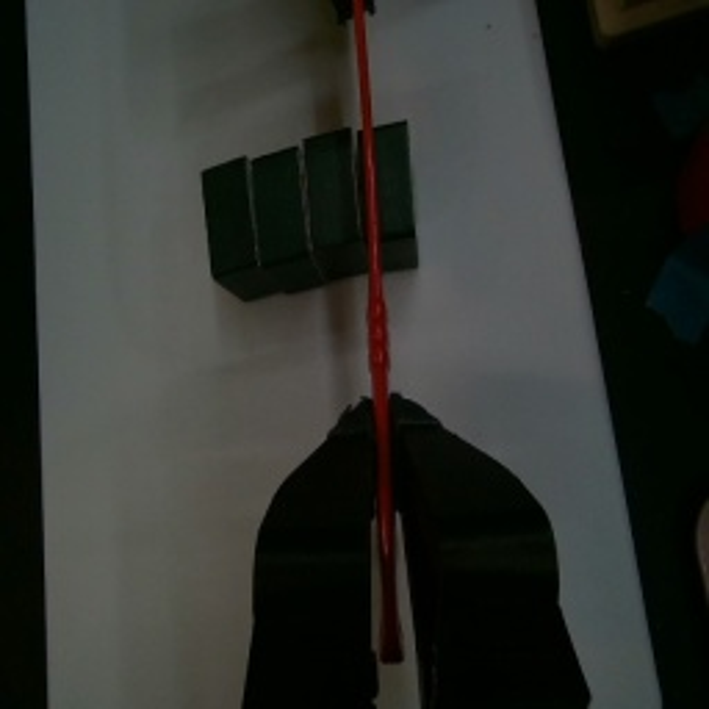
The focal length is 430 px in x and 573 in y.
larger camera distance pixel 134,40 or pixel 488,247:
Pixel 134,40
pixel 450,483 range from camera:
84 mm
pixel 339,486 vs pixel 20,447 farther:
Pixel 20,447
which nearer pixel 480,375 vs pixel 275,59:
Pixel 480,375
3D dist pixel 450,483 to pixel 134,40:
263 mm
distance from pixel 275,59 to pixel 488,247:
134 mm
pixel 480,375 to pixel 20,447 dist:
236 mm
